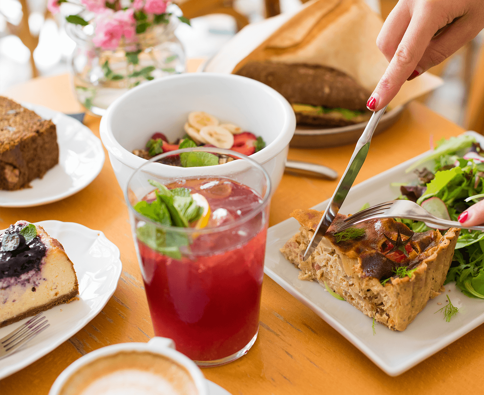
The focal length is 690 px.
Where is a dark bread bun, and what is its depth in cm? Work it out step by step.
Position in the image: (309, 84)
Opposite edges: (241, 67), (367, 98)
Size in the image = sqrt((367 - 241)**2 + (98 - 67)**2) = 130 px
True size ~ 12.6 cm
Depth = focal length * true size / size in the image = 690 * 12.6 / 130 = 66.9 cm
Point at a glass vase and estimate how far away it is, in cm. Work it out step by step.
Position in the image: (122, 63)
Opposite edges: (71, 79), (182, 45)
Size in the image = sqrt((182 - 71)**2 + (79 - 45)**2) = 116 px
True size ~ 11.0 cm
Depth = focal length * true size / size in the image = 690 * 11.0 / 116 = 65.4 cm
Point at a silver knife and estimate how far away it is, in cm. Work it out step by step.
Position in the image: (344, 181)
Opposite edges: (305, 259), (386, 105)
Size in the image = sqrt((386 - 305)**2 + (259 - 105)**2) = 174 px
True size ~ 11.7 cm
Depth = focal length * true size / size in the image = 690 * 11.7 / 174 = 46.4 cm
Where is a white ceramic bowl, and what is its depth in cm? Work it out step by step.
Position in the image: (188, 99)
Opposite edges: (101, 121), (293, 113)
Size in the image = sqrt((293 - 101)**2 + (121 - 113)**2) = 192 px
True size ~ 15.6 cm
Depth = focal length * true size / size in the image = 690 * 15.6 / 192 = 56.1 cm
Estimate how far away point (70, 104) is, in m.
0.708
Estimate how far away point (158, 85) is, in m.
0.563
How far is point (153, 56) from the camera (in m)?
0.677
